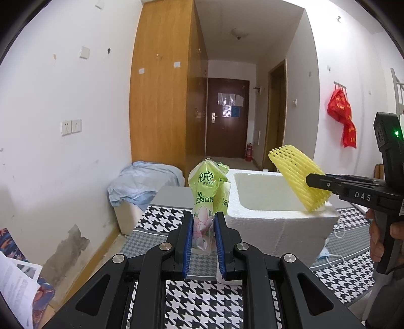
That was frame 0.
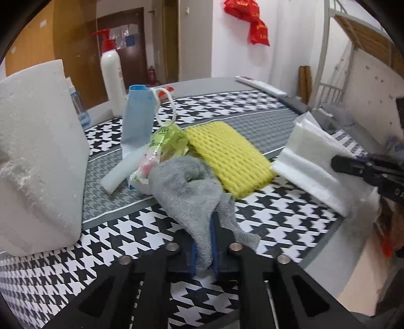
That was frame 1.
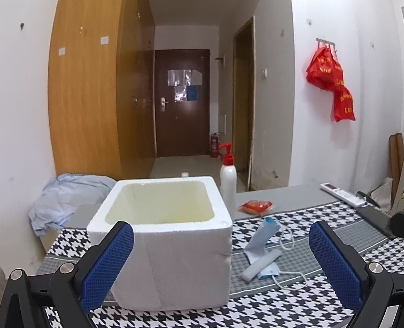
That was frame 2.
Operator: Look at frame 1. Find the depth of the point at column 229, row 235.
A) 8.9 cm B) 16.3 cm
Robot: A
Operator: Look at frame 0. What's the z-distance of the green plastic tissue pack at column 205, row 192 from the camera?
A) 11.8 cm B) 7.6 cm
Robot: A
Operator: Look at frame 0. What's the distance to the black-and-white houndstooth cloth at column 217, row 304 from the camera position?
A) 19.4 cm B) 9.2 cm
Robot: A
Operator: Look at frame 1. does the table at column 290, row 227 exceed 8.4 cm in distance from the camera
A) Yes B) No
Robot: A
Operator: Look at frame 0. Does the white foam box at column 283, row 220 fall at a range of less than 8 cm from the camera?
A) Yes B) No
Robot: B
